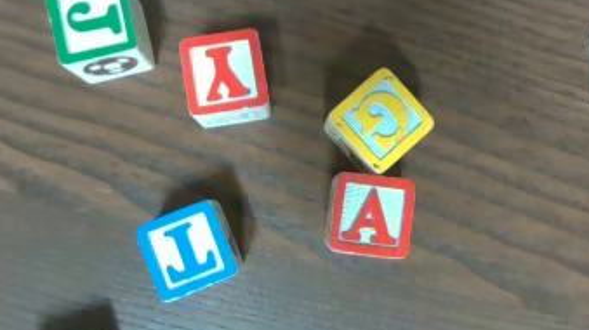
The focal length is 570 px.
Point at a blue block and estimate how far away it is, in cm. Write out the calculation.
Location: (185, 247)
Endpoints: (146, 267), (229, 233)
Span in pixels = sqrt((229 - 146)^2 + (267 - 233)^2) = 90 px
True span ≈ 3.3 cm
Depth = focal length * true span / span in pixels = 570 * 3.3 / 90 = 20.9 cm
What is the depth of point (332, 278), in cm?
24.1
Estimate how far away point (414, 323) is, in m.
0.24
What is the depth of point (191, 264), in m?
0.21
